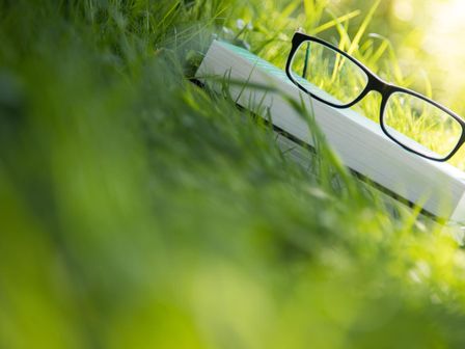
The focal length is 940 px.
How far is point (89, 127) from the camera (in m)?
0.346
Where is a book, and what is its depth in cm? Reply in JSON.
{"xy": [340, 134], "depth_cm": 54.5}
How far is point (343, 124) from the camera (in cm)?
54.4
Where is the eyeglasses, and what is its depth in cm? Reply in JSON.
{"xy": [395, 102], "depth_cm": 72.5}
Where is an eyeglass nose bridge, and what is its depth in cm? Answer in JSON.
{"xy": [376, 87], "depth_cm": 60.9}
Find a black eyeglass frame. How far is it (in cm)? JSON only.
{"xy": [385, 96], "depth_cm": 60.8}
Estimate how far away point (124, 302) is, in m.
0.309
